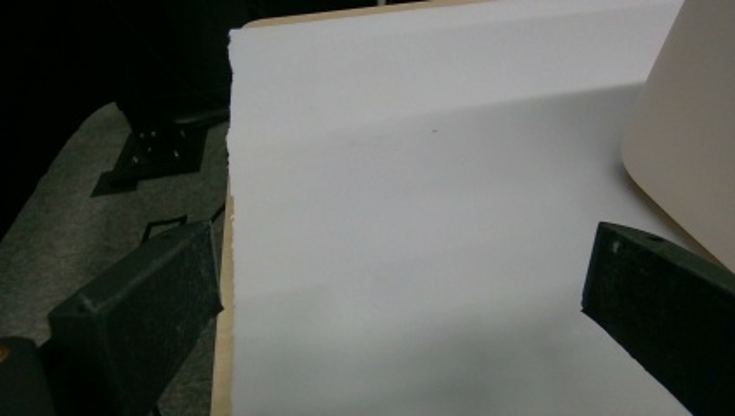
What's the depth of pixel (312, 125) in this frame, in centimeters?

approx. 24.3 centimeters

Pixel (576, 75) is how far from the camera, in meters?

approx. 0.267 meters

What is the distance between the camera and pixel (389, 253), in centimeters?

approx. 17.3 centimeters

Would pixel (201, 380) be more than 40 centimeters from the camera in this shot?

yep

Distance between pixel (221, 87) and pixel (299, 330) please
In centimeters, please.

approx. 152.5 centimeters

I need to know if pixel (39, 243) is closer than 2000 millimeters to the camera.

yep

